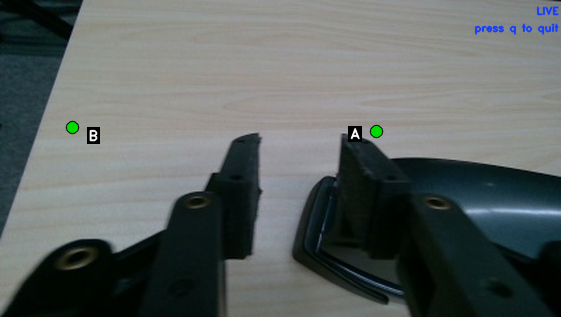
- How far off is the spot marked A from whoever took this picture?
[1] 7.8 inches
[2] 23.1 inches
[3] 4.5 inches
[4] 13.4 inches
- 1
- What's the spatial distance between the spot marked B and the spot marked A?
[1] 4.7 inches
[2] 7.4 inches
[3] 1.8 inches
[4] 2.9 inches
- 2
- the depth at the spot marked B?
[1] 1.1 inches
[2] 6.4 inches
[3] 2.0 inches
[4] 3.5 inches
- 2
